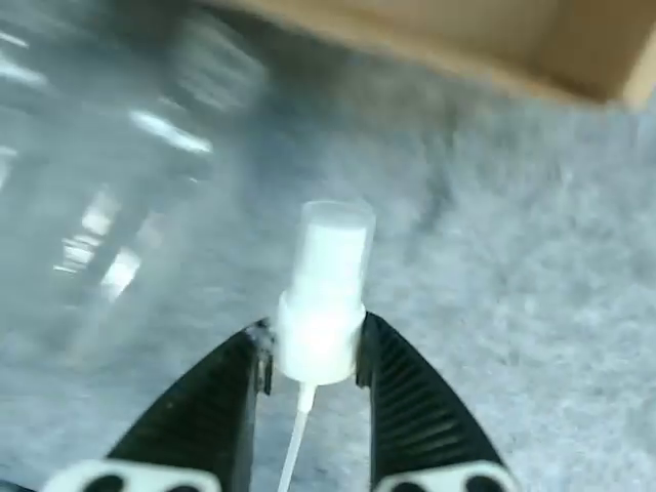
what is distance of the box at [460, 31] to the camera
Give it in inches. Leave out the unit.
5.0

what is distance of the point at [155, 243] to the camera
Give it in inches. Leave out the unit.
6.5

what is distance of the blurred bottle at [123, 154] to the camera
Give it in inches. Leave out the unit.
5.9

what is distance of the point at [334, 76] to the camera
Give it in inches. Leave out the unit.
5.4

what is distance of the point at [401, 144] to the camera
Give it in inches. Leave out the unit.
5.7

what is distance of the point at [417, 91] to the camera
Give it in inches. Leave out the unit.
5.4

